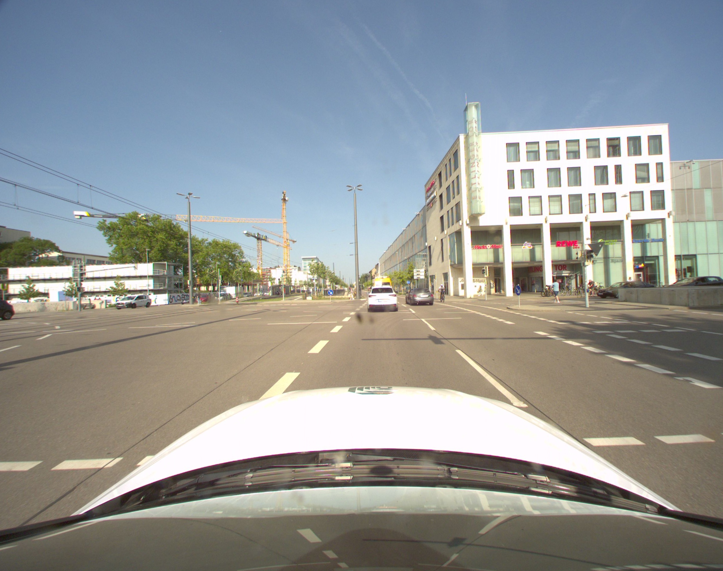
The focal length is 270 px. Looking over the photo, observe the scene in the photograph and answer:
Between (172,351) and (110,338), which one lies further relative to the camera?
(110,338)

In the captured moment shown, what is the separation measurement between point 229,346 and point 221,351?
2.01ft

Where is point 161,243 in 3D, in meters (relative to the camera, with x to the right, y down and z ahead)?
(-49.06, -9.57, 64.78)

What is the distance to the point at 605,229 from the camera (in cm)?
3775

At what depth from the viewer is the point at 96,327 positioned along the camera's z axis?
12034 mm

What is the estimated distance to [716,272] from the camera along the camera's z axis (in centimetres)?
3730

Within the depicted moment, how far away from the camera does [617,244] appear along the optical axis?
37665 mm

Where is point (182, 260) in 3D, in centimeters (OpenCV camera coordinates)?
(-4841, -614, 7100)

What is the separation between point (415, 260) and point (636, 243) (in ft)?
121

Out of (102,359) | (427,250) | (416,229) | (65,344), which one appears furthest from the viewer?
(416,229)

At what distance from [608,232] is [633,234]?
3.41m

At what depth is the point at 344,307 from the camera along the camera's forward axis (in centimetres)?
2018

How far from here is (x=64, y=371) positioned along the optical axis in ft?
16.4

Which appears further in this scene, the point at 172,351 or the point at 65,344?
the point at 65,344

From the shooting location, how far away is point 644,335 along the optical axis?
7666 mm

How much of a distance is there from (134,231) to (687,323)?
85054 mm

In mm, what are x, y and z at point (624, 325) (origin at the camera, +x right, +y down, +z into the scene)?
(8680, 1394, 9122)

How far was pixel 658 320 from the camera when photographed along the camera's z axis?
10.0 metres

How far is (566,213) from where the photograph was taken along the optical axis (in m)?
34.6

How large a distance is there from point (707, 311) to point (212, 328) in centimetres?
2154

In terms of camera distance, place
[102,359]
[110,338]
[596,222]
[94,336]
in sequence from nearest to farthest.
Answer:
[102,359] < [110,338] < [94,336] < [596,222]

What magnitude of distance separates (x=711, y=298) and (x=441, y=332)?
612 inches

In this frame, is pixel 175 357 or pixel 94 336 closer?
pixel 175 357
